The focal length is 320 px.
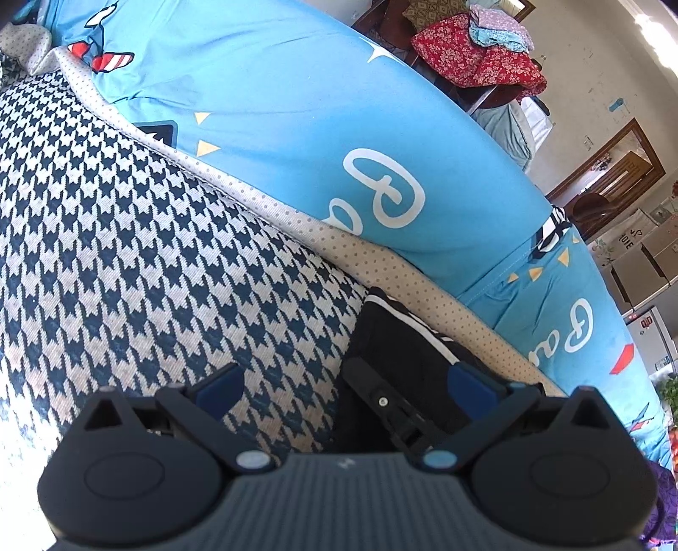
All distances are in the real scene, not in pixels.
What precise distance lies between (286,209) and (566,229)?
0.965 ft

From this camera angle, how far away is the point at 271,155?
0.250 meters

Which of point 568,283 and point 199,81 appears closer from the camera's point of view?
point 199,81

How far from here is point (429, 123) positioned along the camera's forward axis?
24.7cm

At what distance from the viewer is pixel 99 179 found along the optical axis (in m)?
0.191

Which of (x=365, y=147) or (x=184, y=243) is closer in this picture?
(x=184, y=243)

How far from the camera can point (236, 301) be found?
221 millimetres

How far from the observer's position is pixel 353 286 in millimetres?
298

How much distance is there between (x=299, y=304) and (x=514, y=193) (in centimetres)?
23.4

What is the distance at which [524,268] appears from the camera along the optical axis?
30.1 cm

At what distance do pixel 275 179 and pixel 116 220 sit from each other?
139 mm

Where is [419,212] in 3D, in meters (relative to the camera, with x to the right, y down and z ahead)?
(0.067, -0.073, 0.277)

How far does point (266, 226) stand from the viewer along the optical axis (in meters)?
0.279

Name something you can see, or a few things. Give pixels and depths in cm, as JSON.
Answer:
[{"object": "houndstooth cover", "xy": [127, 254], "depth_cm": 18.5}, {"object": "long blue pillow", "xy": [297, 140], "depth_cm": 24.8}, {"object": "shirt", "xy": [407, 352], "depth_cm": 26.1}]

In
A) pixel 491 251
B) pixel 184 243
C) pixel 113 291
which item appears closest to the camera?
pixel 113 291

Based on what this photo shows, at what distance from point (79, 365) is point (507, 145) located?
121.6 centimetres

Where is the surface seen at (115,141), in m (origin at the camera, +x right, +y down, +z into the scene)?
(-0.220, -0.143, 0.214)

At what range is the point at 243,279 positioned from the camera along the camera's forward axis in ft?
0.763
